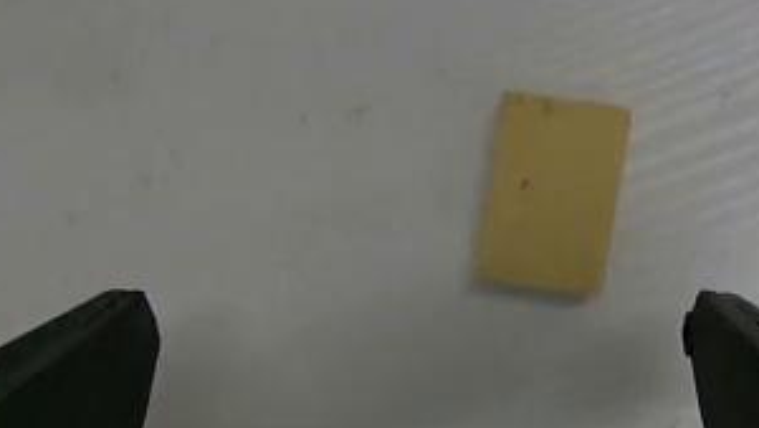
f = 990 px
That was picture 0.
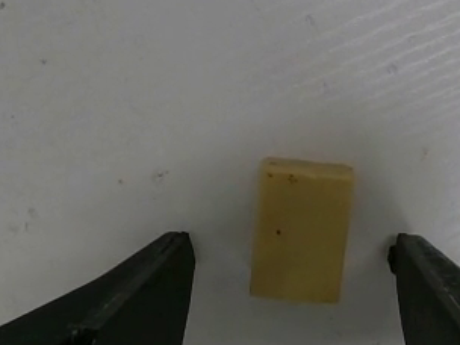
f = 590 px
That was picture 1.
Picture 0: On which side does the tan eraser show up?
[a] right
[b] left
a

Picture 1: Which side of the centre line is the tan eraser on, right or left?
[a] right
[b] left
a

